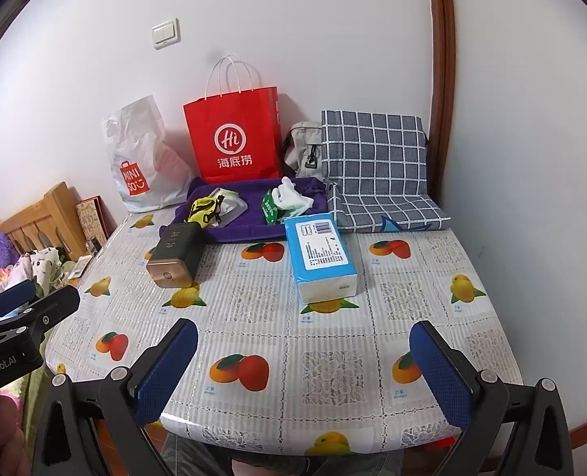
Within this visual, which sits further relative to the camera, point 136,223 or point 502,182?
point 136,223

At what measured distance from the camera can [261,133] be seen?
23.19 inches

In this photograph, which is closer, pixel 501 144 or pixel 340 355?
pixel 340 355

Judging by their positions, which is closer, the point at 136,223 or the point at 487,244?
the point at 487,244

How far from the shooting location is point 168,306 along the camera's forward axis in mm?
387

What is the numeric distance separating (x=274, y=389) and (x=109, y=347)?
0.30m

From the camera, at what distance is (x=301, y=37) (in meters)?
0.52

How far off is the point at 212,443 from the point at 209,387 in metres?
0.08

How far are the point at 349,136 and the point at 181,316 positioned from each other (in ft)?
1.70

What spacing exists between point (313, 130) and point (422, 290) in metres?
0.46

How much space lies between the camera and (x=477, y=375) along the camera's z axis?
0.190 feet

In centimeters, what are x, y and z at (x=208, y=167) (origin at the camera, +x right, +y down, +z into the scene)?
(-23.8, -19.8, 65.2)

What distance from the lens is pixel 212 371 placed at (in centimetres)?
29.7

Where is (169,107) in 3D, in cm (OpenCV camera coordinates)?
(-38.8, -41.1, 63.4)

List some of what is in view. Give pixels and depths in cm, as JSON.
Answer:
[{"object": "fruit-print tablecloth", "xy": [299, 318], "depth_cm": 35.7}, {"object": "green packet", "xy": [273, 211], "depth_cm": 52.6}, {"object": "grey bag", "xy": [305, 149], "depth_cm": 62.8}, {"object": "red paper bag", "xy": [234, 136], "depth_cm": 59.2}, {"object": "dark tin", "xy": [178, 256], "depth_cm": 39.7}, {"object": "yellow pouch", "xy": [204, 211], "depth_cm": 52.6}]

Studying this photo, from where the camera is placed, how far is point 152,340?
336 millimetres

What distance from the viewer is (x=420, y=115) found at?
644 mm

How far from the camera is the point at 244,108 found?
1.796 feet
